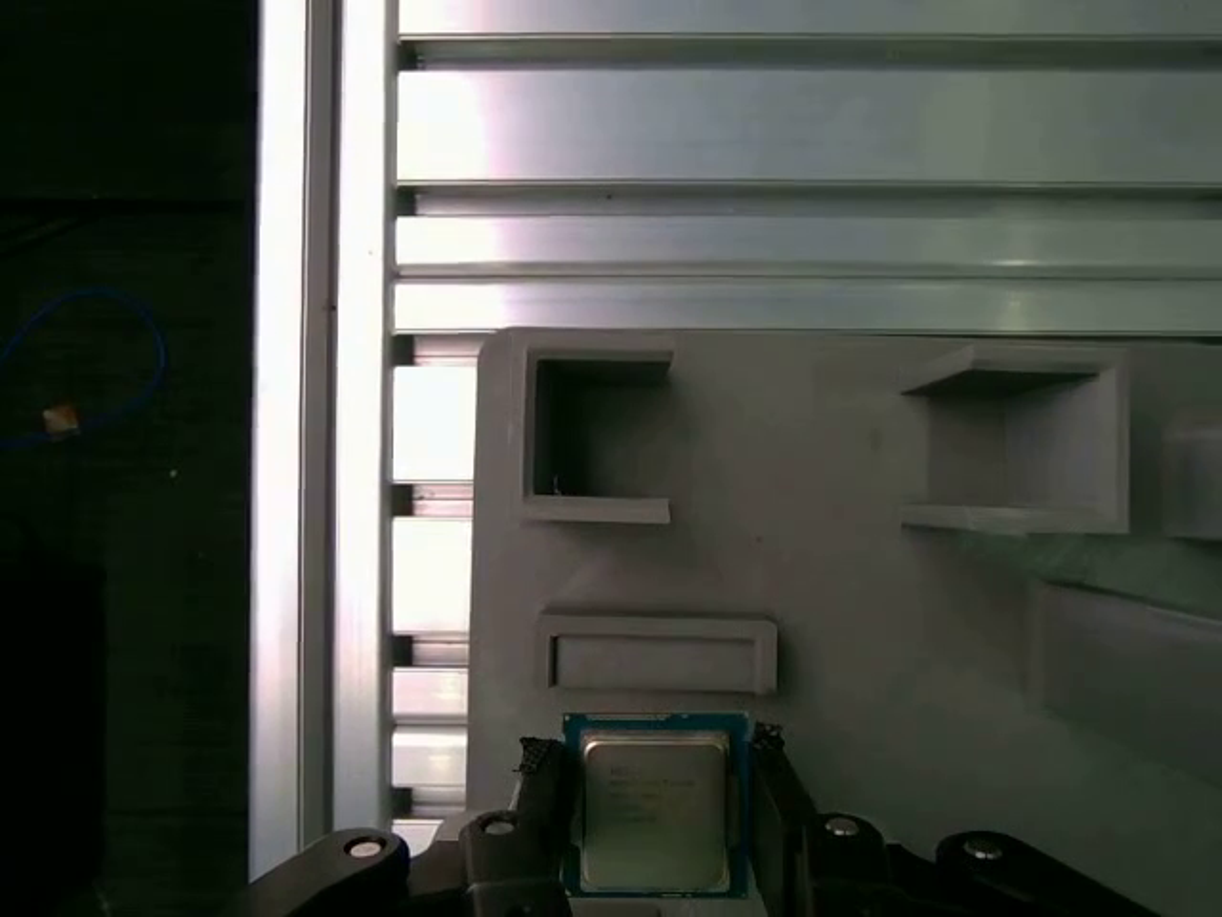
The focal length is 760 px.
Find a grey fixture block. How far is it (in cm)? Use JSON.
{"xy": [583, 650], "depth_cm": 18.2}
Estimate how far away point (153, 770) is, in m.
1.03
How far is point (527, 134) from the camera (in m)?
0.20
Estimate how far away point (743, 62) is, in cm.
20.2
